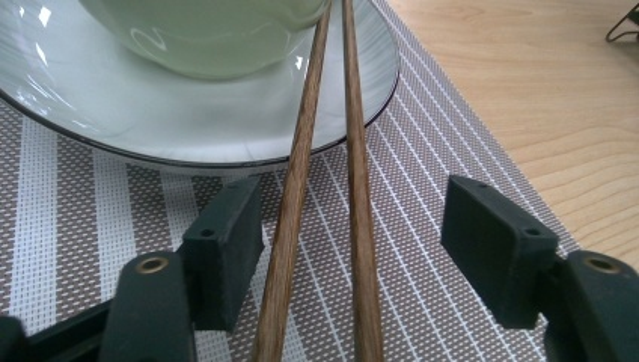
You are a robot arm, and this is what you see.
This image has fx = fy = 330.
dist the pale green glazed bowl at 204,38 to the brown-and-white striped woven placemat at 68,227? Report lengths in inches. 3.2 in
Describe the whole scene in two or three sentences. A pale green bowl sits on a white plate with a dark rim, with two brown wooden chopsticks extending toward the camera. The plate rests on a striped woven placemat on a light wood table. Two dark gripper fingers reach in from the left and right on either side of the chopsticks.
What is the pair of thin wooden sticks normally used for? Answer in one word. Eating
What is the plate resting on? The plate is resting on a striped woven placemat.
